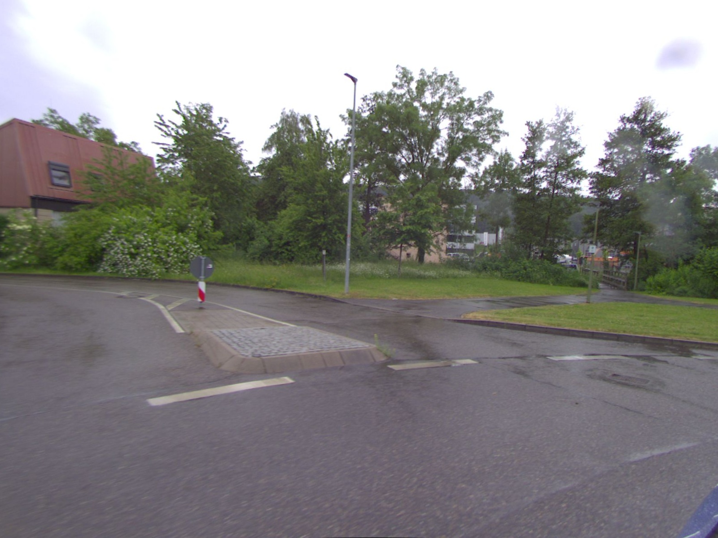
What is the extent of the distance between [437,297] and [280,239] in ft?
43.2

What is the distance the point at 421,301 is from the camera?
52.7 feet

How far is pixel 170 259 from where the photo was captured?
69.8ft

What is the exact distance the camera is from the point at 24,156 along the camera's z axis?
25.7 metres

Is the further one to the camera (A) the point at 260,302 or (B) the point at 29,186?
(B) the point at 29,186

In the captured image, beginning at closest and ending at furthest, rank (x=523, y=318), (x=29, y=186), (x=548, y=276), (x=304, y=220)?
(x=523, y=318), (x=304, y=220), (x=29, y=186), (x=548, y=276)

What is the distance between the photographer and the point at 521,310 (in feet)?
46.9

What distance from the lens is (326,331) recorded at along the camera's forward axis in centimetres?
805

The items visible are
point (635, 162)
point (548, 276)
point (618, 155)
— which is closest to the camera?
point (548, 276)

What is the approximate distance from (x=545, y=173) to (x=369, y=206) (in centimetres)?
2095

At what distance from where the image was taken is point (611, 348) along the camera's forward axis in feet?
27.3

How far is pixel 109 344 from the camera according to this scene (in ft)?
23.6

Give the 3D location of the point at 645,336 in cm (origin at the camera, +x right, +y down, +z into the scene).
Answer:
(615, 139, 936)

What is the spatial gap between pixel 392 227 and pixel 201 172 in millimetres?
17008

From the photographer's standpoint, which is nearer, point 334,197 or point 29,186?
point 334,197

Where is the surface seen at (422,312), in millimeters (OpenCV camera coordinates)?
(1941, 1265, 13402)

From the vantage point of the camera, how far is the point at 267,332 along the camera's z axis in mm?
7498

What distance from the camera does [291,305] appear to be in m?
13.4

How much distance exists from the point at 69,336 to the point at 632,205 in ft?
145

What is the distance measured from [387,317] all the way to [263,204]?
31727 mm

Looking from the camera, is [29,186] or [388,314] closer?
[388,314]

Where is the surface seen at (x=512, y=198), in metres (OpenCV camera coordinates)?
(12.21, -5.39, 34.86)

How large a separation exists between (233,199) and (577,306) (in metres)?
28.1
